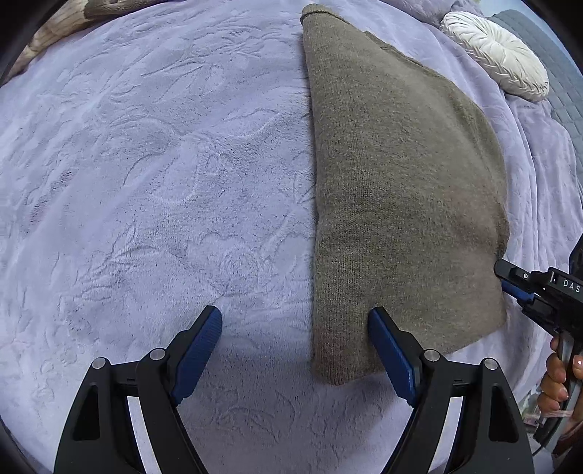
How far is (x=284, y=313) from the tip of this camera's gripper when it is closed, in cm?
1.6

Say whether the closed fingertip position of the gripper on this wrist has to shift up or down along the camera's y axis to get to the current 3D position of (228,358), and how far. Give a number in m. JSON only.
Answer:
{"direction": "down", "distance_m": 0.025}

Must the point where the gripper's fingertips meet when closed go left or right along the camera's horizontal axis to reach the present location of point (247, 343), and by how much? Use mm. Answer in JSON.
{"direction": "left", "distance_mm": 23}

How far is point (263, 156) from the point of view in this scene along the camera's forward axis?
127mm

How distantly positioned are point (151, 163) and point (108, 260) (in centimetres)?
6.3

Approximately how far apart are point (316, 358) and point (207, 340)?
61mm

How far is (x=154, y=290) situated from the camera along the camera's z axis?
0.10m

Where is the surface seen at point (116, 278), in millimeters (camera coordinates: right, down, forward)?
(-99, 18, 96)

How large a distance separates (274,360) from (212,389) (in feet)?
0.13

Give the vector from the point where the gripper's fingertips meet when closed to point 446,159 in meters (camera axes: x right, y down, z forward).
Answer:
(0.117, -0.101, 0.001)

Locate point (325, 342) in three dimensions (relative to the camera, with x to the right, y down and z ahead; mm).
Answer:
(18, 52, 113)

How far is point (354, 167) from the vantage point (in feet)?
0.38

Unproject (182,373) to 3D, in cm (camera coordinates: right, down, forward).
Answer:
(-3.8, 4.4, 6.2)

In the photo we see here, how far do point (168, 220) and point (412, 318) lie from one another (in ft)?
0.51

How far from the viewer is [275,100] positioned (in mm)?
132

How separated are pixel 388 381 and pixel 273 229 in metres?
0.12

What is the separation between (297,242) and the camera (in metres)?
0.12

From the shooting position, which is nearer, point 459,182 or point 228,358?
point 228,358

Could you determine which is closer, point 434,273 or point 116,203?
point 116,203

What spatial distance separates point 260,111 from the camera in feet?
0.42

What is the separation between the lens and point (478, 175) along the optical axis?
14.4 centimetres

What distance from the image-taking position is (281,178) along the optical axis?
12.7 cm

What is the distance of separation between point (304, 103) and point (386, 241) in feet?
0.36

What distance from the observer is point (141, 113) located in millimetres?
113

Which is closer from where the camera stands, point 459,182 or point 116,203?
point 116,203
